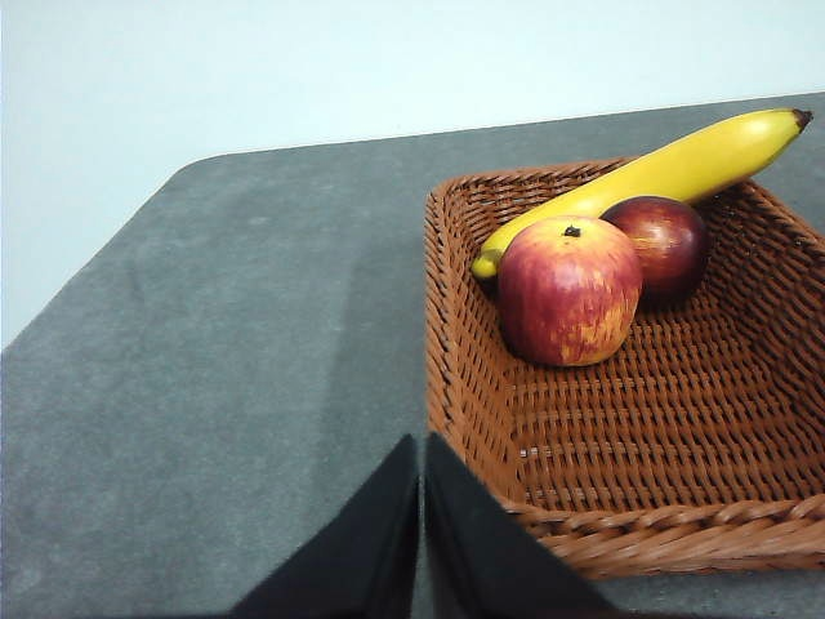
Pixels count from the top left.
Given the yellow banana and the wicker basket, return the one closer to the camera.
the wicker basket
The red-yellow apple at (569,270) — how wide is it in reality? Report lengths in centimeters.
about 6.6 cm
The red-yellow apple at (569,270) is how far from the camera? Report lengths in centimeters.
about 26.5 cm
